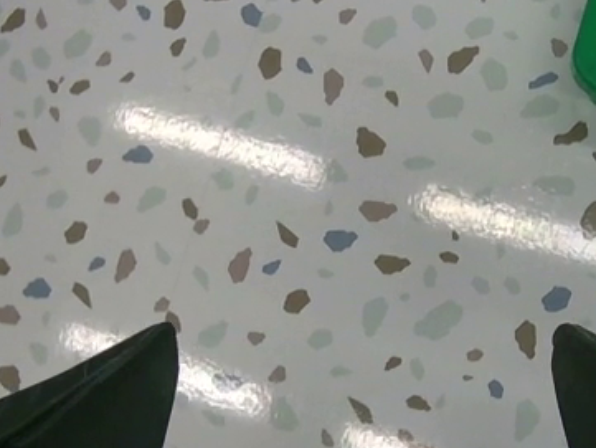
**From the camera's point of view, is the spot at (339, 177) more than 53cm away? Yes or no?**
No

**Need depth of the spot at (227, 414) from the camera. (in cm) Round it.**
37cm

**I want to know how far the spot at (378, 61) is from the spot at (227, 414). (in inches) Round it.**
9in

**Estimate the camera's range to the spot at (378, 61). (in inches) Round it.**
15in

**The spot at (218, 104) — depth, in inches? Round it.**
16in

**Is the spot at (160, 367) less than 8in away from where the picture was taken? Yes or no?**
Yes

